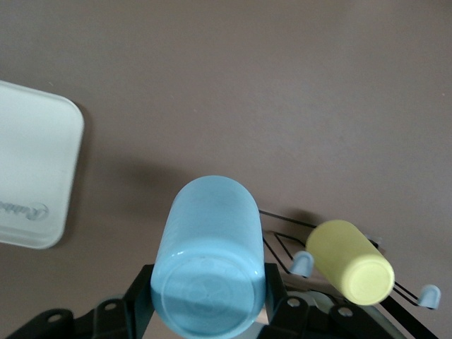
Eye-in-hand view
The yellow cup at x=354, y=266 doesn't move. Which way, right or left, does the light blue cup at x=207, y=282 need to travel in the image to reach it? Right.
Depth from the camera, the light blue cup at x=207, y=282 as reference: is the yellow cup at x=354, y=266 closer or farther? Farther.
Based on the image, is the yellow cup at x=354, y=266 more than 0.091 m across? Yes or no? No.
